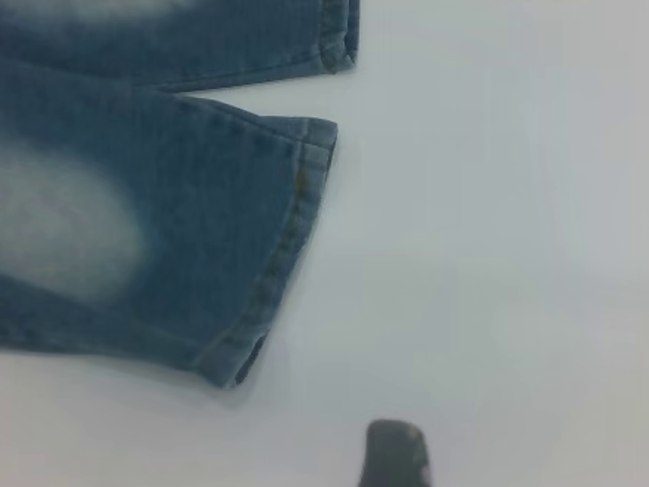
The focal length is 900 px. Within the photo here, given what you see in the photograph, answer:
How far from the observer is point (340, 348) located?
1.479 feet

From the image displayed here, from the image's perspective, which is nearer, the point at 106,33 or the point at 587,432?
the point at 587,432

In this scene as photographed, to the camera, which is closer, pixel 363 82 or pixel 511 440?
pixel 511 440

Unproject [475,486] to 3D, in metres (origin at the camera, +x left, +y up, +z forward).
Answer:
(-0.068, -0.109, 0.410)

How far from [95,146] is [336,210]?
0.141 m

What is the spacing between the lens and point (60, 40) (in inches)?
22.86

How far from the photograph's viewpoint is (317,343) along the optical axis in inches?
17.78

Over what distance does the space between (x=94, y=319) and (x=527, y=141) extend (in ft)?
0.858

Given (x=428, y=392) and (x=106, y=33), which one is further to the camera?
(x=106, y=33)

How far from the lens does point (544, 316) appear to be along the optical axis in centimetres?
45.8

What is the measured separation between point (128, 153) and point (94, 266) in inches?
2.89

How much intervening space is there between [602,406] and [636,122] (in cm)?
18.6

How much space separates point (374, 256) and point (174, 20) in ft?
0.743

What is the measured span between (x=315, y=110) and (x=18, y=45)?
0.650ft

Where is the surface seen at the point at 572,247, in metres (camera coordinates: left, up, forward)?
(-0.131, -0.002, 0.482)

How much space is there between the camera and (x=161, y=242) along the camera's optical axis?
48.0 centimetres

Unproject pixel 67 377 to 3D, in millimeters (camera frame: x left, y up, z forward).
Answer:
(124, -65, 437)

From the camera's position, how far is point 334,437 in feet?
1.390

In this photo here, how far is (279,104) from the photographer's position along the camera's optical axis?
1.804 feet

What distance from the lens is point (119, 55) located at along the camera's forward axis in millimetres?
573

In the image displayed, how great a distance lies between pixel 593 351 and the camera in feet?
1.467
